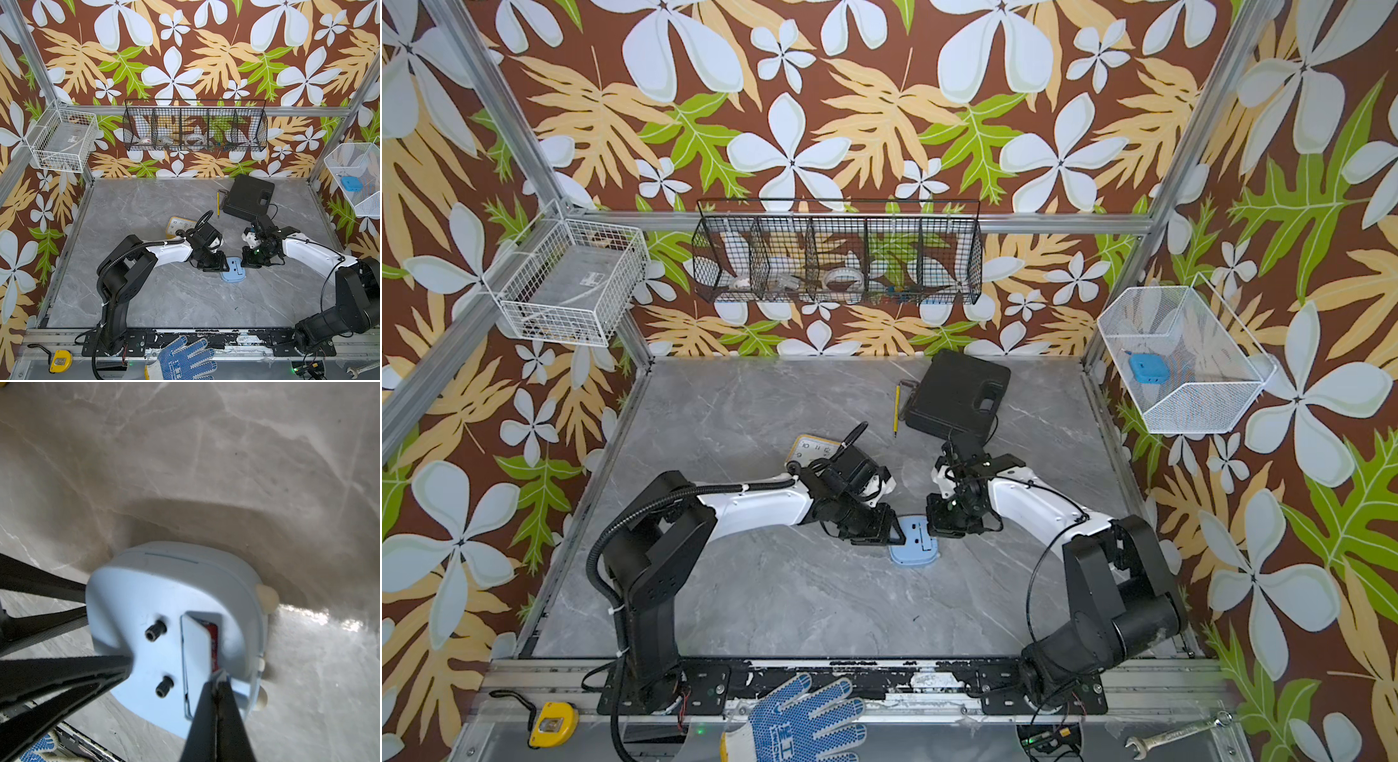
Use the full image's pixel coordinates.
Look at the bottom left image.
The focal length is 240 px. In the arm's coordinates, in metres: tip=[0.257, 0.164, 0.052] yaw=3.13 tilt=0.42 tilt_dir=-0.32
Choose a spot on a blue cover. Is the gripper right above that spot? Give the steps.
Blue cover: at (196, 654)
Spot straight below the gripper: (224, 678)
Error right in the image ≈ -0.012 m
Error up in the image ≈ 0.010 m
Image right, in the arm's axes = (cos(yaw), sin(yaw)) = (cos(3.13), sin(3.13)) = (-1.000, 0.012)
Image up, in the arm's axes = (-sin(yaw), cos(yaw)) = (-0.012, -1.000)
Move = error right × image right + error up × image up = -0.012 × (-1.000, 0.012) + 0.010 × (-0.012, -1.000) = (0.012, -0.010) m
Target = tip + move = (0.257, 0.164) + (0.012, -0.010) = (0.269, 0.154) m
Length of the move = √(0.012² + (-0.010)²) = 0.016 m
Lined up (within 0.02 m)? 0.016 < 0.02, so yes
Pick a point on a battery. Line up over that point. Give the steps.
Battery: at (214, 640)
Spot straight below the gripper: (224, 678)
Error right in the image ≈ -0.004 m
Error up in the image ≈ 0.018 m
Image right, in the arm's axes = (cos(yaw), sin(yaw)) = (cos(3.13), sin(3.13)) = (-1.000, 0.012)
Image up, in the arm's axes = (-sin(yaw), cos(yaw)) = (-0.012, -1.000)
Move = error right × image right + error up × image up = -0.004 × (-1.000, 0.012) + 0.018 × (-0.012, -1.000) = (0.004, -0.018) m
Target = tip + move = (0.257, 0.164) + (0.004, -0.018) = (0.261, 0.146) m
Length of the move = √(0.004² + (-0.018)²) = 0.018 m
Lined up already (within 0.02 m)? 0.018 < 0.02, so yes
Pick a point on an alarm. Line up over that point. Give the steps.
Alarm: at (171, 588)
Spot straight below the gripper: (224, 678)
Error right in the image ≈ -0.023 m
Error up in the image ≈ 0.036 m
Image right, in the arm's axes = (cos(yaw), sin(yaw)) = (cos(3.13), sin(3.13)) = (-1.000, 0.012)
Image up, in the arm's axes = (-sin(yaw), cos(yaw)) = (-0.012, -1.000)
Move = error right × image right + error up × image up = -0.023 × (-1.000, 0.012) + 0.036 × (-0.012, -1.000) = (0.023, -0.036) m
Target = tip + move = (0.257, 0.164) + (0.023, -0.036) = (0.280, 0.128) m
Length of the move = √(0.023² + (-0.036)²) = 0.043 m
Lined up already (within 0.02 m)? 0.043 ≥ 0.02, so no
